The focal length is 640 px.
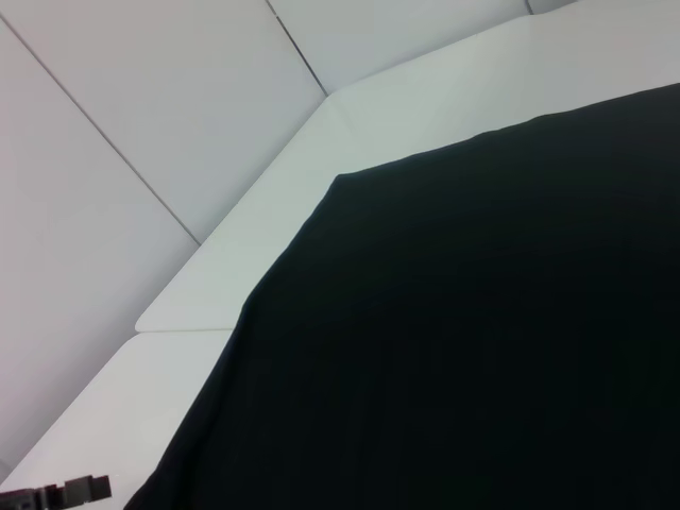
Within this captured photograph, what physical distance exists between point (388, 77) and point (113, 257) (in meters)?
0.52

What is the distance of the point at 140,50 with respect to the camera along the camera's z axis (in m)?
0.93

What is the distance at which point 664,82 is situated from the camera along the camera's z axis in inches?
23.48

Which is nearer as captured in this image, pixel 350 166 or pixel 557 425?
pixel 557 425

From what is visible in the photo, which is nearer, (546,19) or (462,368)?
(462,368)

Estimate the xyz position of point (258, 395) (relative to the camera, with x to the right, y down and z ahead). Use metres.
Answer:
(-0.078, 0.122, 0.570)

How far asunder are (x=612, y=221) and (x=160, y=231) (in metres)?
0.67

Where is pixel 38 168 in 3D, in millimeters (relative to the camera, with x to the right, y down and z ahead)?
(-397, -115, 839)

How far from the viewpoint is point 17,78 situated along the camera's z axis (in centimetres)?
81.9

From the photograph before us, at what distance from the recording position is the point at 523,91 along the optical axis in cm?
74.8

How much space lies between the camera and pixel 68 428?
0.76 meters

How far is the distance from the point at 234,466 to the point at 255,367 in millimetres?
113

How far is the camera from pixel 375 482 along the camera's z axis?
41.9 cm

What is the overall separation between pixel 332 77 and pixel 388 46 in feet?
0.44

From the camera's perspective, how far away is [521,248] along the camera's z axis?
52.2cm

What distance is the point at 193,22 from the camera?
0.99m

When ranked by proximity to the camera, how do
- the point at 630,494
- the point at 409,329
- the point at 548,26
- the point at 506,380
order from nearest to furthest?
the point at 630,494, the point at 506,380, the point at 409,329, the point at 548,26
